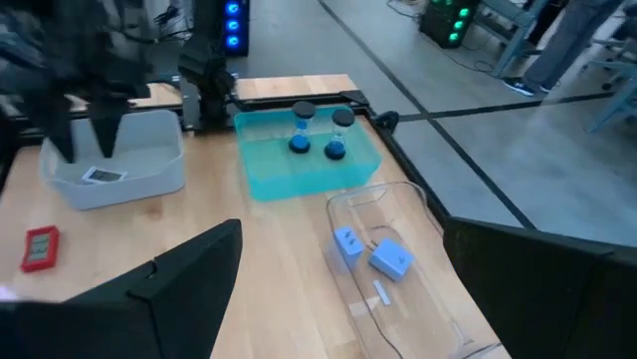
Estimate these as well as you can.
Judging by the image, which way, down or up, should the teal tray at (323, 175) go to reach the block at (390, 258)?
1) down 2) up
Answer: 1
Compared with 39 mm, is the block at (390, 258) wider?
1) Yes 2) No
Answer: 1
